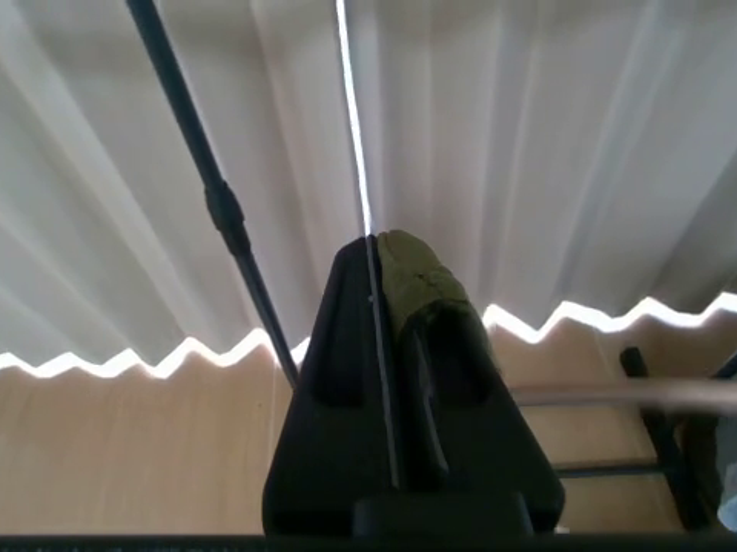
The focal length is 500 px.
real distance the point at (231, 371) to the point at (163, 149):
27 inches
the point at (512, 60) range from camera:
26 inches
the point at (163, 149) z-depth:
30 inches
the point at (621, 273) distance from lens:
42 inches
the point at (212, 347) range from camera:
50 inches
